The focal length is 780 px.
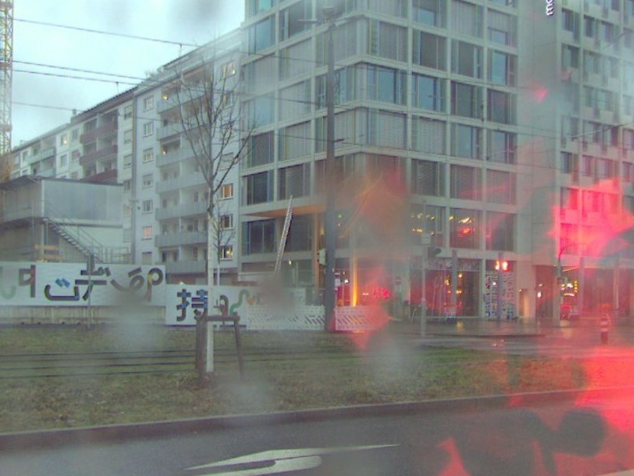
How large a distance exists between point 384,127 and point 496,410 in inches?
1995

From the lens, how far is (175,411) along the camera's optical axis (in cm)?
790

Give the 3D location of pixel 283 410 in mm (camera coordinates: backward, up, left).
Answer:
(-8538, -1808, 371)

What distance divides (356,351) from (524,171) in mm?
53888

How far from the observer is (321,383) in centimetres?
1109

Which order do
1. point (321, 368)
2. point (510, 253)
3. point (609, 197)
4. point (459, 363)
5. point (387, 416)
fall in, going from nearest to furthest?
point (387, 416), point (321, 368), point (459, 363), point (510, 253), point (609, 197)

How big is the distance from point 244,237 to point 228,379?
62957mm

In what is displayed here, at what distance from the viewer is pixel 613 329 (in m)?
26.8

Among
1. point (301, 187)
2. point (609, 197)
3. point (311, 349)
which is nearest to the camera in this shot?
point (311, 349)

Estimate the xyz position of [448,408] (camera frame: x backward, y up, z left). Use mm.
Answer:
(-9872, -1988, -1531)

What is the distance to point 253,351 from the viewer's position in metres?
18.4

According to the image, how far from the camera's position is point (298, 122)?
62.2 meters

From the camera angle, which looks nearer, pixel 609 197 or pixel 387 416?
pixel 387 416

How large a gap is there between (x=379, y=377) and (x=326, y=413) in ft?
12.0

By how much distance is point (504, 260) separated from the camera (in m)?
68.3

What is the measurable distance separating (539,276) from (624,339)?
51.1 m

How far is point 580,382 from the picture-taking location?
40.5 feet

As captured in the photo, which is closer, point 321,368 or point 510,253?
point 321,368

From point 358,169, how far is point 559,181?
66.1 ft

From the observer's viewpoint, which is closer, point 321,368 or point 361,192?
point 321,368

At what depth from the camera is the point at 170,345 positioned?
19.2 metres

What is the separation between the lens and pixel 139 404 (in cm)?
826

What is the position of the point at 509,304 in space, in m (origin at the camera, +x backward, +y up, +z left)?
(-68.38, -5.35, -15.21)
